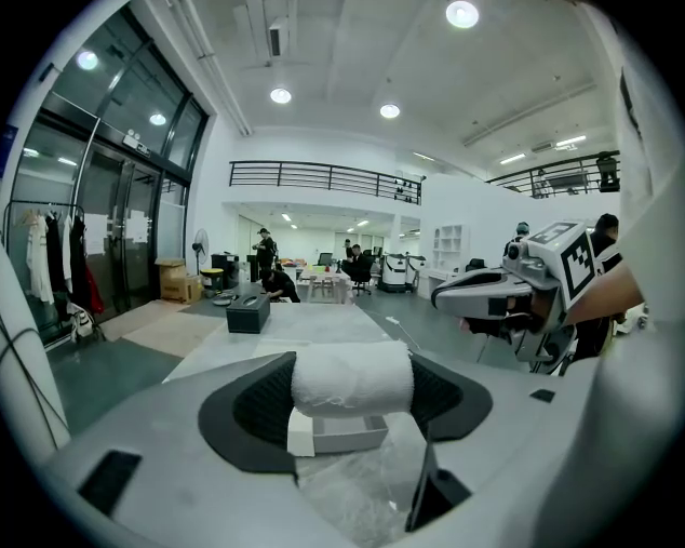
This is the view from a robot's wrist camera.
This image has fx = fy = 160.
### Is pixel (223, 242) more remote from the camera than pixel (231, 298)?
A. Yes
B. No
A.

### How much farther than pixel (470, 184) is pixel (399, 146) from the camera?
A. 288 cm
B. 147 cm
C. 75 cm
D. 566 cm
B.

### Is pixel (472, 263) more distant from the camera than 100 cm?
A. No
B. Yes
B.

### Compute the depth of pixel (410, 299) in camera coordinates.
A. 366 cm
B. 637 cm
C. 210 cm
A.

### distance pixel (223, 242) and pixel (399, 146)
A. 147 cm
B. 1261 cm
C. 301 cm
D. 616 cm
D.

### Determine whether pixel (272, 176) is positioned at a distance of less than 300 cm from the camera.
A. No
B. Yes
A.

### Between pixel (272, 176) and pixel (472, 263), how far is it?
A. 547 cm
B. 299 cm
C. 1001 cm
A.

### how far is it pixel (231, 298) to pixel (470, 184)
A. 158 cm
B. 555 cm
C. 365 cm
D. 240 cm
B.

